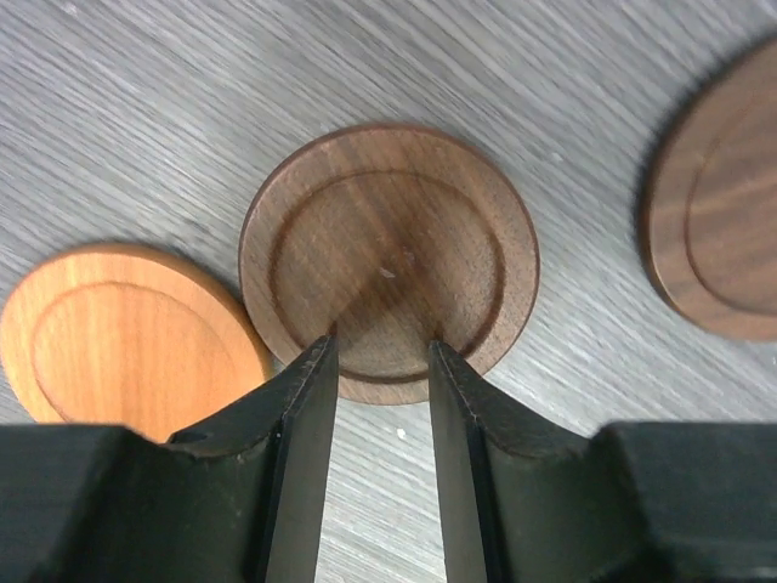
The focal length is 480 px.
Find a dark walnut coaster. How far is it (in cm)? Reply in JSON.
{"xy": [710, 205], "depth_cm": 13.1}
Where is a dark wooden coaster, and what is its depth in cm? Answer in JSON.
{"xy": [386, 236], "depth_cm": 13.7}
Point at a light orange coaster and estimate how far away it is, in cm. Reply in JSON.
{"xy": [119, 333], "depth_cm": 15.3}
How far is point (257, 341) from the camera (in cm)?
15.4
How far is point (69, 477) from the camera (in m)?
0.033
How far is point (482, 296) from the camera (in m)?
0.144
